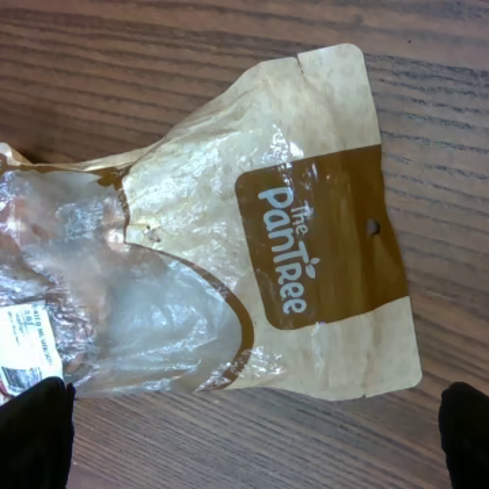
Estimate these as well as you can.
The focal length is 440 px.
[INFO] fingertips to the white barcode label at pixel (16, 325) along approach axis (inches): 4
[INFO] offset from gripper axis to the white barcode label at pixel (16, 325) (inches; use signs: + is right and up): (-5, -2)
